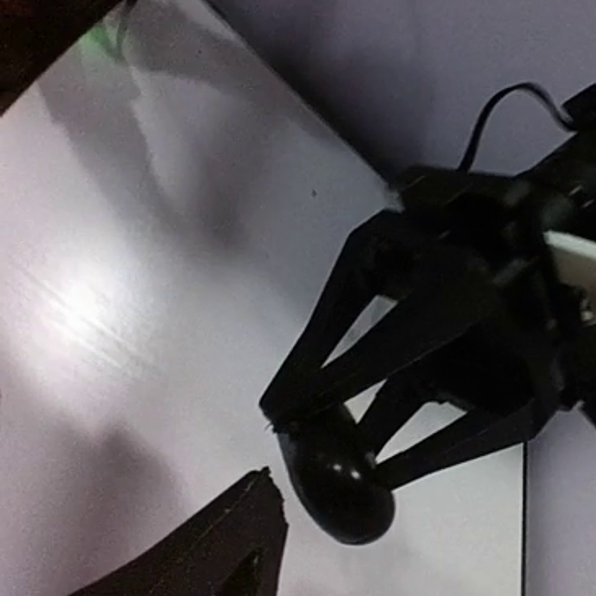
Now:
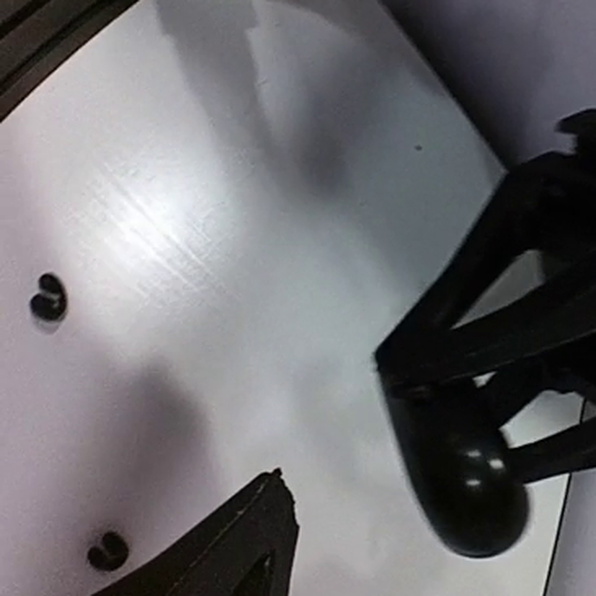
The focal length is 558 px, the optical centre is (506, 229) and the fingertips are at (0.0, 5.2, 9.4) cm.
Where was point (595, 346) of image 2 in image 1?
[452, 362]
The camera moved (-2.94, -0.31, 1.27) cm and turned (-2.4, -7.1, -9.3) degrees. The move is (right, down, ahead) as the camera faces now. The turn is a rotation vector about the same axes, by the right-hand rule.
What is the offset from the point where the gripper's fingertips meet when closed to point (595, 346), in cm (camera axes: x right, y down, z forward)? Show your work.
In image 1: (452, 362)
Lens distortion: small
Without the rotation = (452, 362) rotated by (2.4, 7.1, 9.3) degrees = (503, 332)
Shift in x = 503 - 595 = -92 px
Pixels from centre = 503 - 506 = -3 px
Depth = (focal length × move right - pixels from centre × move ahead) / shift = (558 × (-2.94) - (-3) × 1.27) / (-92) = (-1640.52 - (-3.81)) / (-92) = -1636.71 / (-92) = 17.8 cm
Right of the camera = (x - centre x) × depth / focal length = (595 - 506) × 17.8 / 558 = 2.8 cm
Down from the camera = (y - centre y) × depth / focal length = (346 - 229) × 17.8 / 558 = 3.7 cm
Offset = (right, down, depth) - fingertips = (2.8, 3.7, 17.8) - (0.0, 5.2, 9.4) = (2.8, -1.5, 8.4) cm
Between the fingers? no
